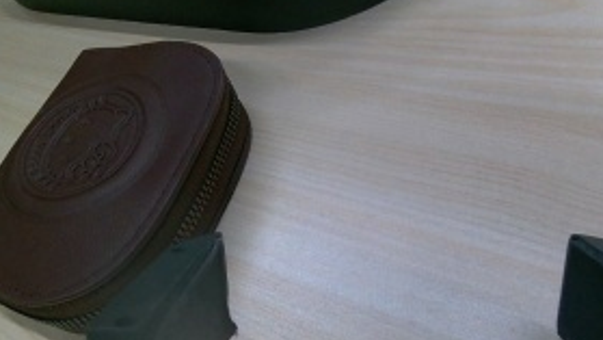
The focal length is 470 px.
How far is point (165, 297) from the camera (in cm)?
7.0
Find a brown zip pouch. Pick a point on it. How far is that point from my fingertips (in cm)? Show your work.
Where the fingertips would meet: pixel (388, 258), depth ≈ 11.2 cm
Brown zip pouch: pixel (111, 182), depth ≈ 14.8 cm
Ahead = object depth - fingertip depth = 14.8 - 11.2 = 3.6 cm
Right of the fingertips ≈ -8.5 cm
Down from the fingertips ≈ -2.2 cm
Straight-line distance = √(ahead² + right² + down²) = √(3.6² + (-8.5)² + (-2.2)²) = 9.5 cm
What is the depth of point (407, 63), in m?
0.18
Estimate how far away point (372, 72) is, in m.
0.18
